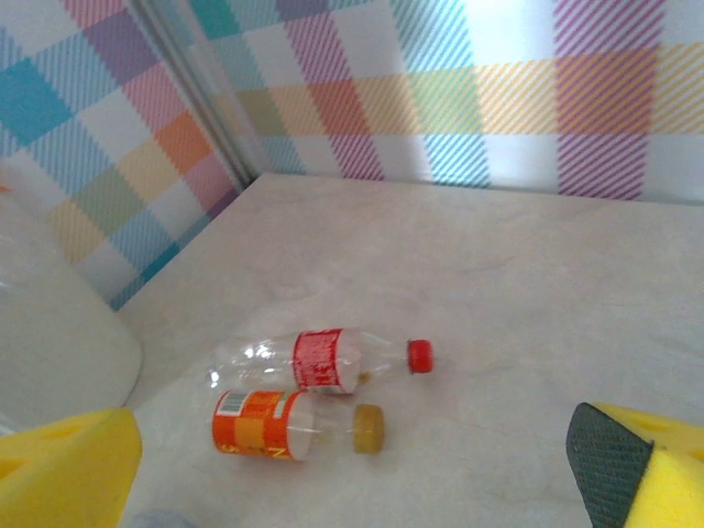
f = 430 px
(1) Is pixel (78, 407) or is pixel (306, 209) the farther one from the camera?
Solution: pixel (306, 209)
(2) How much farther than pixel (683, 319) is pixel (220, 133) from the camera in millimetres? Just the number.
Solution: 470
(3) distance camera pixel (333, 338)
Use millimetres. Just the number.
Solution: 407
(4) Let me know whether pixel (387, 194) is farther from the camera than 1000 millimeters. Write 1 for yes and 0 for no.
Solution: 0
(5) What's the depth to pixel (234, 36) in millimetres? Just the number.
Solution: 658
